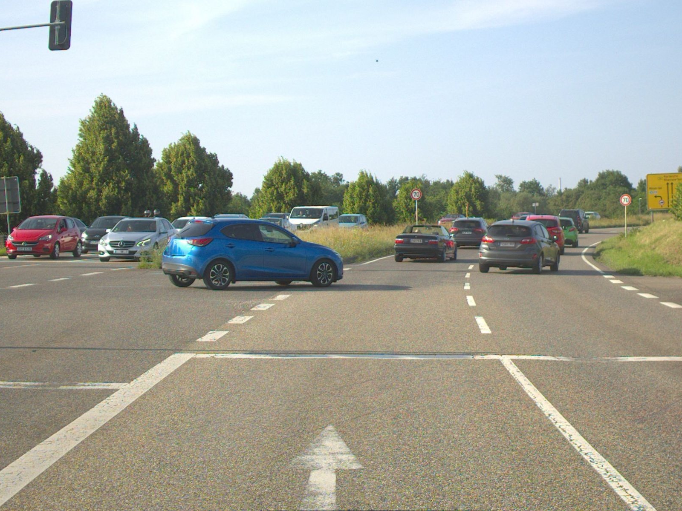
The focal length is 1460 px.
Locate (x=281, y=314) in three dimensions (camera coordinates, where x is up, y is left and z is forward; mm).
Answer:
(-907, 917, 22445)

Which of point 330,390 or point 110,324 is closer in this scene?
point 330,390

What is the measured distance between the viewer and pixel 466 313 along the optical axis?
23069mm

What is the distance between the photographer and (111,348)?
667 inches

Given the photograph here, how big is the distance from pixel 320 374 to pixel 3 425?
415 cm

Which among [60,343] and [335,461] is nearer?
[335,461]

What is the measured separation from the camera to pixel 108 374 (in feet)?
46.2

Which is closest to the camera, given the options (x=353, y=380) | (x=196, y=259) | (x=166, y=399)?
(x=166, y=399)

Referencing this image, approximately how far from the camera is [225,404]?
1202 centimetres

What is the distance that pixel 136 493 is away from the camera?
819cm

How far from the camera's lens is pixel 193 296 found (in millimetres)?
27057

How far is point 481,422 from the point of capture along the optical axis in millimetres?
10878

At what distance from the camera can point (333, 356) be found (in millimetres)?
16000

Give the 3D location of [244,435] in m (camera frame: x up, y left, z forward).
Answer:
(-1.27, 0.69, 10.39)

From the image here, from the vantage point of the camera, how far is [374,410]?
1162 centimetres

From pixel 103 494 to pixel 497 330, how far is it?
39.5 ft

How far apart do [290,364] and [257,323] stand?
5.62 meters

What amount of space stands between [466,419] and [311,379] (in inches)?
112

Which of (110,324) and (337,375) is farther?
(110,324)

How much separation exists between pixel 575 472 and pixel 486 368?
604 cm

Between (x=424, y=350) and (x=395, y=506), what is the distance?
29.7 ft

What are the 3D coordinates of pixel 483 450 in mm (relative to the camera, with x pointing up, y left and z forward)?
(-1283, -944, 9672)

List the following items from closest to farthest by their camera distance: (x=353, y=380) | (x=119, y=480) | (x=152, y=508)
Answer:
(x=152, y=508) < (x=119, y=480) < (x=353, y=380)
